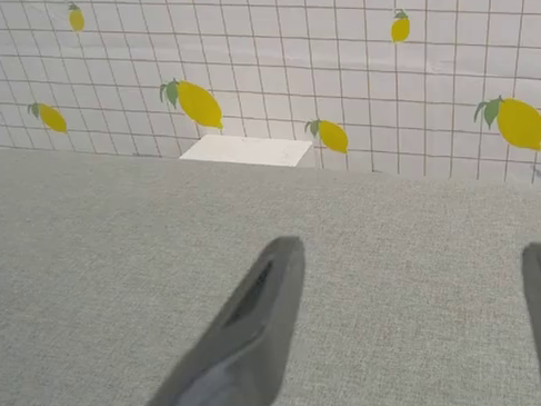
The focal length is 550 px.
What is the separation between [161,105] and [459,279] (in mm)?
794

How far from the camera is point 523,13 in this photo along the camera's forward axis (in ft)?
2.27

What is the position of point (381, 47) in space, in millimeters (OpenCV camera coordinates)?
(164, -231, 801)

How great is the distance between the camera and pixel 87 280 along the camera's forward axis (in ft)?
1.16

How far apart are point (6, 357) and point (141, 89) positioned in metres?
0.76

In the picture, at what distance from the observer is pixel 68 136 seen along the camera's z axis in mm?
1132

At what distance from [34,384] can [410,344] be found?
7.16 inches

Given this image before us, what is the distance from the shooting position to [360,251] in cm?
33.7

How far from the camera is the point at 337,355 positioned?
10.70 inches

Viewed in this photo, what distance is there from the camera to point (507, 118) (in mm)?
772

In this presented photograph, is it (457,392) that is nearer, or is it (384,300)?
(457,392)

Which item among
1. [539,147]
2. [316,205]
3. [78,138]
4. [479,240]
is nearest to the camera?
[479,240]

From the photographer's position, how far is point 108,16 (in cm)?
95.9

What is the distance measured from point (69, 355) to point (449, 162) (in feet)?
2.24

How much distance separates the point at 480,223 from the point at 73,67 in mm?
874

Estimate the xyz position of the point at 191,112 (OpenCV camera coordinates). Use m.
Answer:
(-0.130, -0.155, 0.997)

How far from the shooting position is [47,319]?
0.33 m

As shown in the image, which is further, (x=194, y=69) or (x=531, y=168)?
(x=194, y=69)

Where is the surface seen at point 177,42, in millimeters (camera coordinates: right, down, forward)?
(-144, -257, 934)

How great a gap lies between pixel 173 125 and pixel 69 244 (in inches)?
25.81

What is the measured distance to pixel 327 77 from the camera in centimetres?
86.1

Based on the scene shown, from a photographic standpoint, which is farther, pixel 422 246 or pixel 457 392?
pixel 422 246

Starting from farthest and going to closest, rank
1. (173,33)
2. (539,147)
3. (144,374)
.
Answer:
(173,33), (539,147), (144,374)
